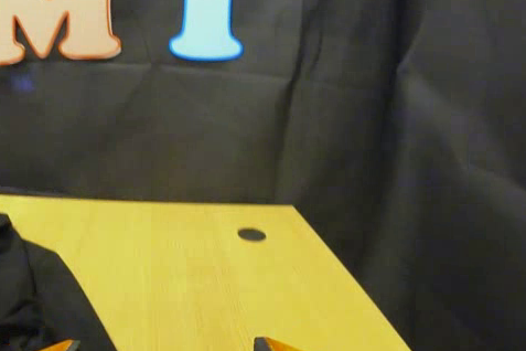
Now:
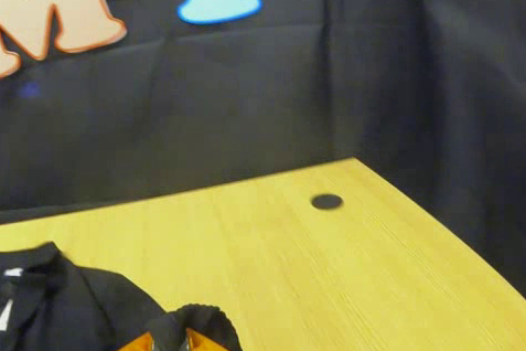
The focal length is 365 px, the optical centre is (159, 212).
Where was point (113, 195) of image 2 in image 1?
[68, 191]
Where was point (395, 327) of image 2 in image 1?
[263, 332]
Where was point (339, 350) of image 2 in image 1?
[204, 338]
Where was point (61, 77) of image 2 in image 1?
[54, 77]
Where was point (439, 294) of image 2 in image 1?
[317, 317]
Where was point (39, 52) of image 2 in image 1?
[42, 50]
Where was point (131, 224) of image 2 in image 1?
[73, 214]
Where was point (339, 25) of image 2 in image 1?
[307, 82]
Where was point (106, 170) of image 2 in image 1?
[68, 167]
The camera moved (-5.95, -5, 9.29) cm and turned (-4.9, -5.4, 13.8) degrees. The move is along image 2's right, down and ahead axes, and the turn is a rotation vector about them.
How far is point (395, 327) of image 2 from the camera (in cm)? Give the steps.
Match in image 1: (263, 332)
Lens distortion: too large to triangulate
Depth by eye ≈ 32.3 cm
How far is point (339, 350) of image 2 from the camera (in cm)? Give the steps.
Match in image 1: (204, 338)
Lens distortion: too large to triangulate
Depth by eye ≈ 32.2 cm
